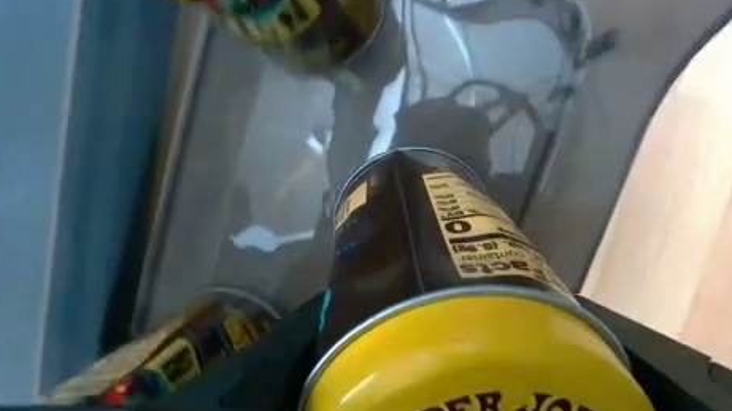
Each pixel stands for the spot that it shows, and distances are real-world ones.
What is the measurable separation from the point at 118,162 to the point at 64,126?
2.0 centimetres

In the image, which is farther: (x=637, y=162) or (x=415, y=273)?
(x=637, y=162)

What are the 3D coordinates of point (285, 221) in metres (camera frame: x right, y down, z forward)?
(-0.027, 0.006, 0.177)

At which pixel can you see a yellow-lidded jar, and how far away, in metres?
(481, 400), 0.053 metres

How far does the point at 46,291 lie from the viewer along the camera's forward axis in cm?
18.1

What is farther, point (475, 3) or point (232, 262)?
point (232, 262)

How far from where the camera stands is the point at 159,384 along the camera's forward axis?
120 mm

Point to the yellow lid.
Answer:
(356, 341)

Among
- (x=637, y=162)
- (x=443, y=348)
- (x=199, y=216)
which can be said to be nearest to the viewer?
(x=443, y=348)

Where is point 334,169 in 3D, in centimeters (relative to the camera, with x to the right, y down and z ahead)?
(-1.0, -1.2, 17.2)

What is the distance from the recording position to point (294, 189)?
176 millimetres

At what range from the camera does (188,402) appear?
0.199 ft

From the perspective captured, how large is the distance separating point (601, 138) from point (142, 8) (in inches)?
5.86

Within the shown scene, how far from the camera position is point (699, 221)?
158 millimetres

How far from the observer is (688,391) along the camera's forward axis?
6.2 centimetres

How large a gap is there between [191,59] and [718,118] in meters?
0.169

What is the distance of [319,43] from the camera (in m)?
0.141

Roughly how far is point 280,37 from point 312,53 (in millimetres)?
18

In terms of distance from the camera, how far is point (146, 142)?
177 millimetres
